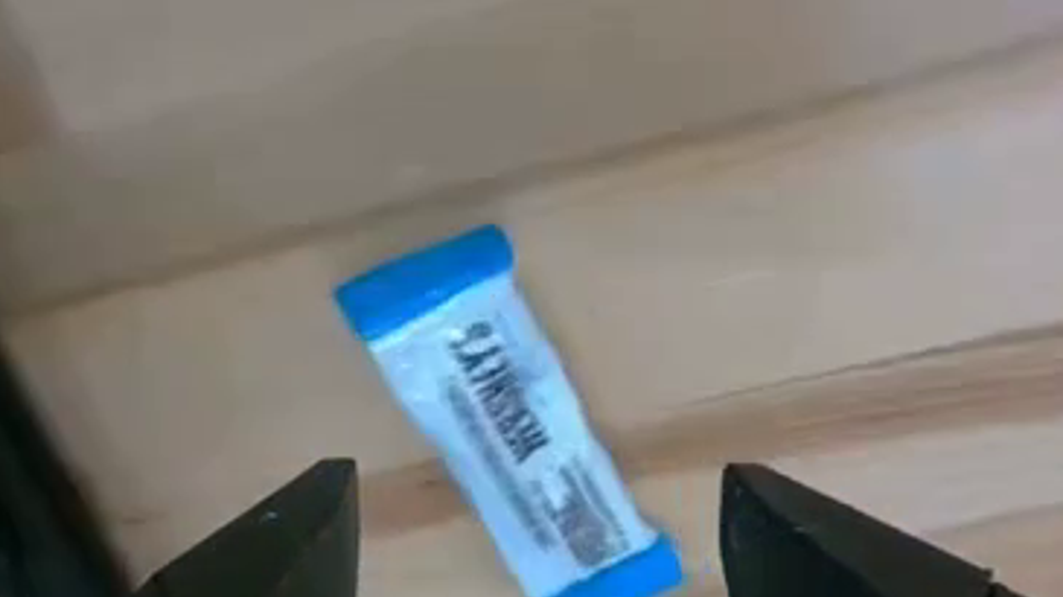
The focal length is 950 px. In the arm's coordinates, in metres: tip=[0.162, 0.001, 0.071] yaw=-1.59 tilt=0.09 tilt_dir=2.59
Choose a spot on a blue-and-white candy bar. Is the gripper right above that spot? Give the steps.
Blue-and-white candy bar: pixel (508, 423)
Where the gripper would land: (528, 253)
Error right in the picture ≈ -0.003 m
Error up in the picture ≈ -0.034 m
Picture right, in the arm's axes = (cos(yaw), sin(yaw)) = (cos(-1.59), sin(-1.59)) = (-0.019, -1.000)
Picture up, in the arm's axes = (-sin(yaw), cos(yaw)) = (1.000, -0.019)
Move = error right · picture right + error up · picture up = -0.003 · (-0.019, -1.000) + (-0.034) · (1.000, -0.019) = (-0.034, 0.004) m
Target = tip + move = (0.162, 0.001) + (-0.034, 0.004) = (0.128, 0.005) m
Distance to move = √((-0.034)² + 0.004²) = 0.034 m
Lined up (within 0.02 m)? 0.034 ≥ 0.02, so no
